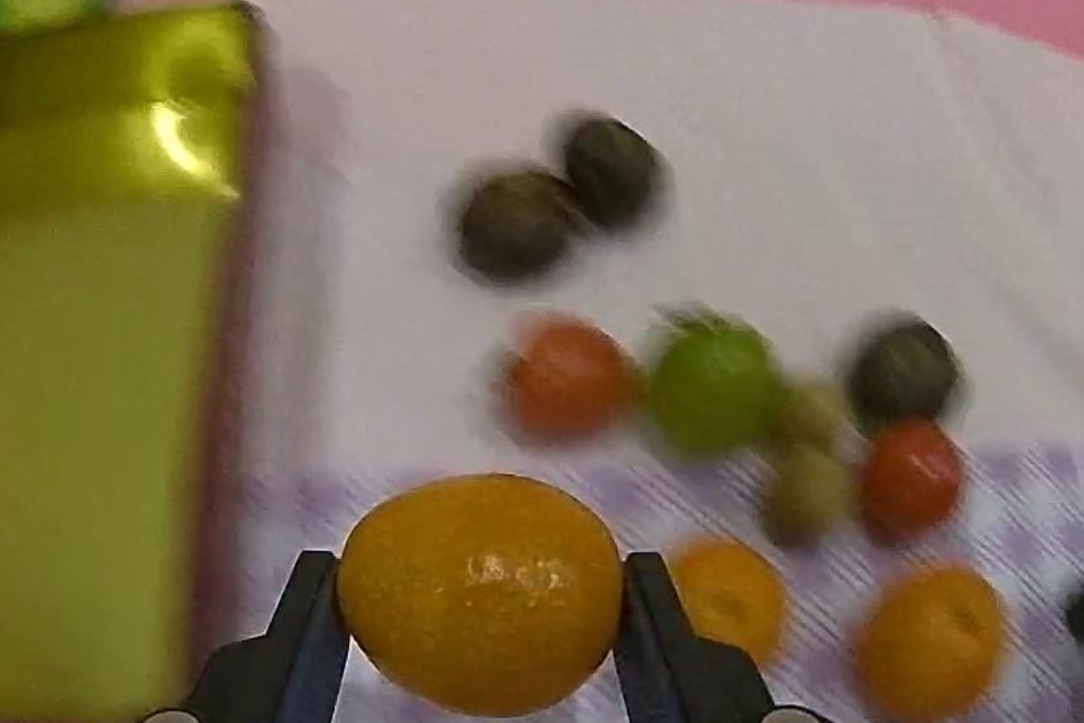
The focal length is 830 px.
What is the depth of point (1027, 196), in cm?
28.6
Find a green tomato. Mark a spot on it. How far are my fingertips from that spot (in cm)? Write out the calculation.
Where the fingertips would meet: pixel (481, 580), depth ~ 13.1 cm
Green tomato: pixel (712, 380), depth ~ 20.3 cm
Ahead = object depth - fingertip depth = 20.3 - 13.1 = 7.2 cm
Right of the fingertips ~ 5.8 cm
Down from the fingertips ~ -3.1 cm
Distance = sqrt(ahead**2 + right**2 + down**2) = sqrt(7.2**2 + 5.8**2 + (-3.1)**2) = 9.8 cm
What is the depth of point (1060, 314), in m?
0.254
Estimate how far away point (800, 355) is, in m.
0.244
